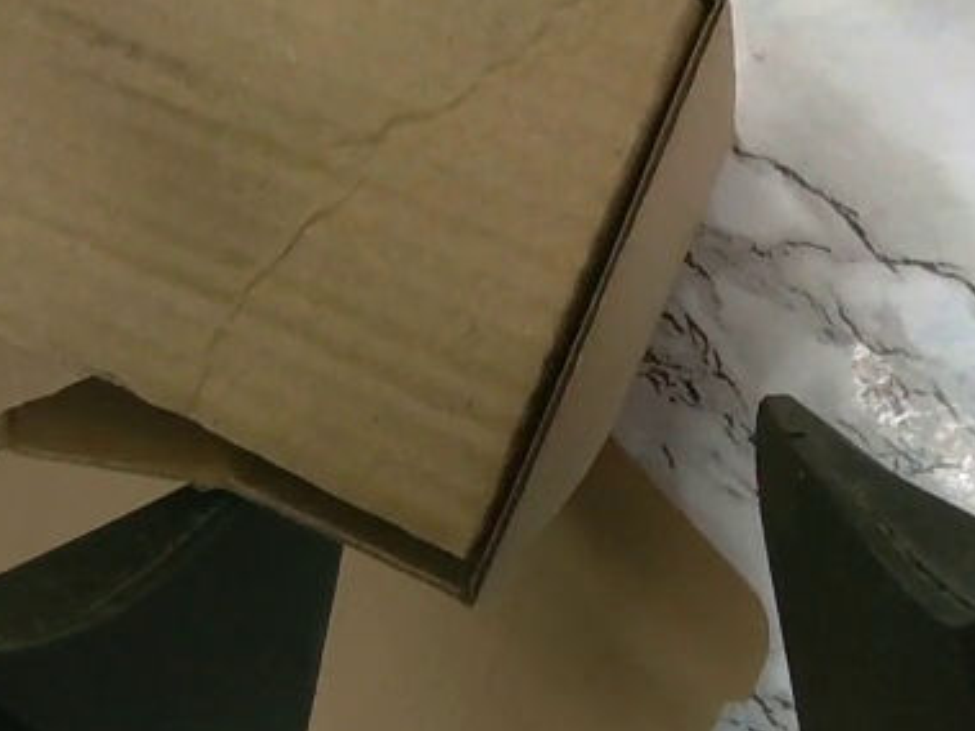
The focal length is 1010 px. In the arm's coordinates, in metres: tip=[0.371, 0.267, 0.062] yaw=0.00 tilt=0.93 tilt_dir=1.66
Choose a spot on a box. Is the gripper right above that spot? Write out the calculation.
Box: pixel (330, 153)
Going straight down, the gripper lands at: (549, 422)
Offset right in the picture ~ -0.011 m
Offset up in the picture ~ 0.029 m
Picture right, in the arm's axes = (cos(yaw), sin(yaw)) = (cos(0.00), sin(0.00)) = (1.000, 0.000)
Picture up, in the arm's axes = (-sin(yaw), cos(yaw)) = (0.000, 1.000)
Move = offset right * picture right + offset up * picture up = -0.011 * (1.000, 0.000) + 0.029 * (0.000, 1.000) = (-0.011, 0.029) m
Goal = tip + move = (0.371, 0.267) + (-0.011, 0.029) = (0.360, 0.296) m
Distance to move = sqrt((-0.011)**2 + 0.029**2) = 0.031 m
Lined up (within 0.02 m)? 0.031 >= 0.02, so no
